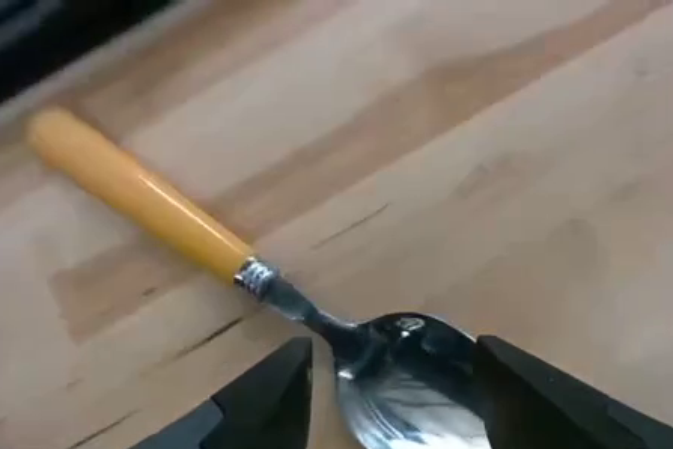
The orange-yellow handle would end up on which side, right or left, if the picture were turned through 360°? Left.
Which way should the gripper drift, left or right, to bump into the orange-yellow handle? Left.
